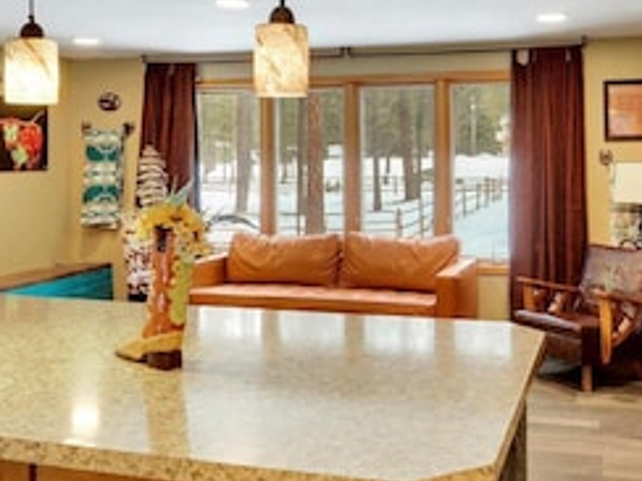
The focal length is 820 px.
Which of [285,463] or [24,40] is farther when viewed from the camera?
[24,40]

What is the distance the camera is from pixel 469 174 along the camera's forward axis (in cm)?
658

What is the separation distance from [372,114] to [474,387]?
5.11 meters

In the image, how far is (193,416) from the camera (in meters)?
1.66

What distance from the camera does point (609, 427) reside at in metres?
4.31

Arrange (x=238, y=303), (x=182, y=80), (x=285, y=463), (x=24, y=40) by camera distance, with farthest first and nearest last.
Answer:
(x=182, y=80) → (x=238, y=303) → (x=24, y=40) → (x=285, y=463)

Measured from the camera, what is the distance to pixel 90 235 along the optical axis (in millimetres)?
7542

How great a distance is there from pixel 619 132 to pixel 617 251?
1.05 meters

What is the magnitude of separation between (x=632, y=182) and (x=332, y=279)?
227cm

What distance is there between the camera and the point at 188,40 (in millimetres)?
6230

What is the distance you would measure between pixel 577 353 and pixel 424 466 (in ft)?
12.9

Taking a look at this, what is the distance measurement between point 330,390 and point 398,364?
0.94 ft

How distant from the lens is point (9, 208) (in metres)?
6.92

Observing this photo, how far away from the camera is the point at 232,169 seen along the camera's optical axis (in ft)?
23.9

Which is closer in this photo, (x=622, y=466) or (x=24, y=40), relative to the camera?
(x=24, y=40)

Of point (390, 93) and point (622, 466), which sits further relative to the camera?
point (390, 93)

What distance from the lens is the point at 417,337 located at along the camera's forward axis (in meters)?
2.34

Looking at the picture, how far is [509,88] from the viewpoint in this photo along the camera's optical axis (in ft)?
20.7

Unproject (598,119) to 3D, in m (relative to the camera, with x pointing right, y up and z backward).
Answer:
(2.15, 0.94, -6.05)

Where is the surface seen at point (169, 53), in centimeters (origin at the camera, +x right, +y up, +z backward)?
(-129, 163, -705)

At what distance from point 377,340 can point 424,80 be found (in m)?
4.55

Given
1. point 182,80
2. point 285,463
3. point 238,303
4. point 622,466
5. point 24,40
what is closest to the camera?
point 285,463

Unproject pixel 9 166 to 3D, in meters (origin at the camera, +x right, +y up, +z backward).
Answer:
(-2.52, 0.63, -6.88)
